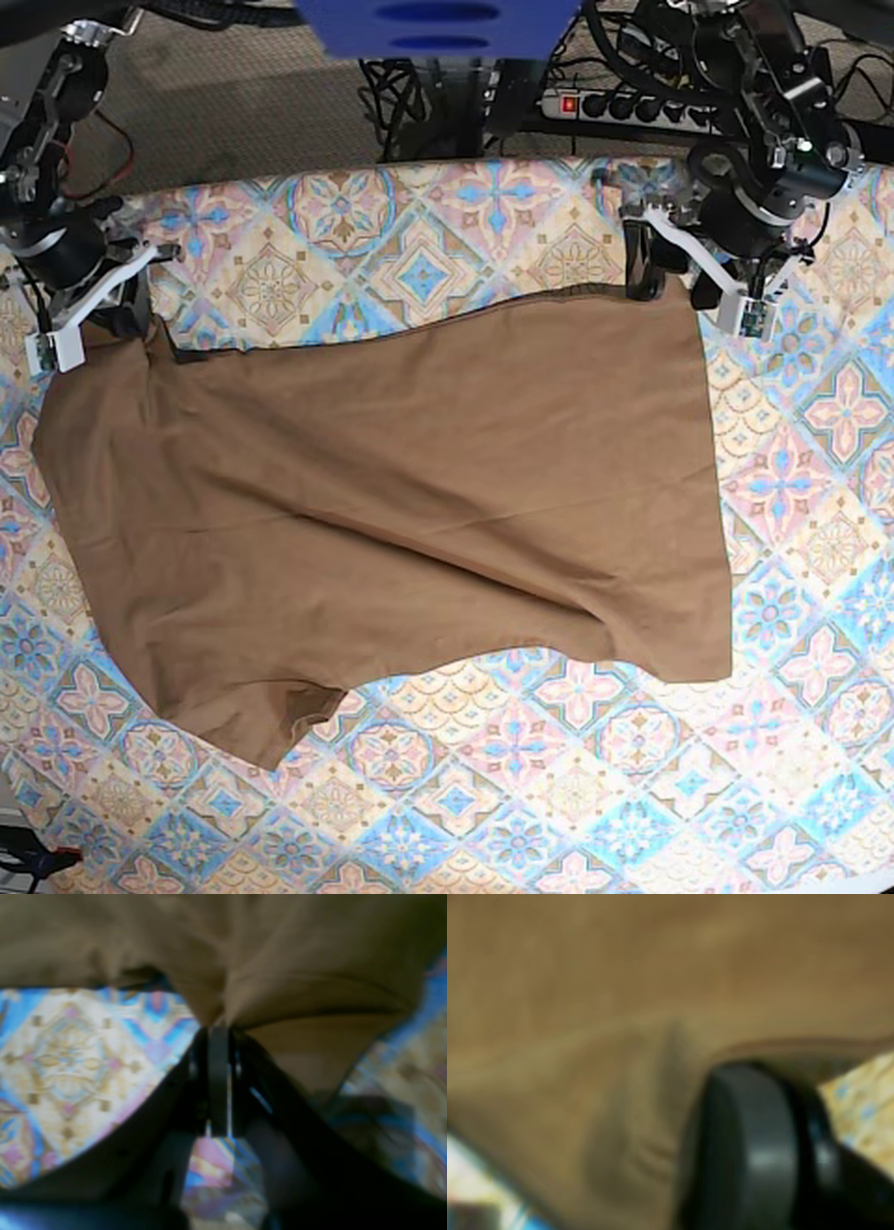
Operator: Which one's further back, the spot at pixel 786,1133 or the spot at pixel 598,1038?
Robot: Given the spot at pixel 786,1133 and the spot at pixel 598,1038, the farther one from the lens is the spot at pixel 598,1038.
Operator: Depth reading at the spot at pixel 822,1181?
Robot: Along the camera's viewing axis, the spot at pixel 822,1181 is 8 cm out.
Operator: The spot at pixel 822,1181 and the spot at pixel 598,1038: distance?
Robot: The direct distance between the spot at pixel 822,1181 and the spot at pixel 598,1038 works out to 7 cm.
